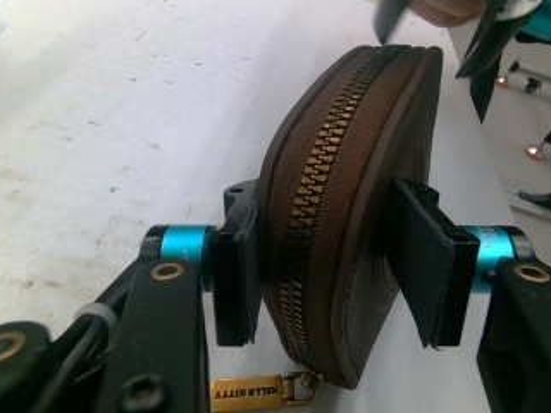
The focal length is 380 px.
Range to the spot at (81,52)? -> 0.220 meters
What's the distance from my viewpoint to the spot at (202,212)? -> 0.163 meters
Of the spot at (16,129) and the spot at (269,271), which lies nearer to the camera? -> the spot at (269,271)
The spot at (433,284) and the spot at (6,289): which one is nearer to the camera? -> the spot at (433,284)
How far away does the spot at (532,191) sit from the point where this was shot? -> 1.415 meters
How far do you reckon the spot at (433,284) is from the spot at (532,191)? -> 1.662 meters
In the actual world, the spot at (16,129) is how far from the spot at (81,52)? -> 0.072 meters
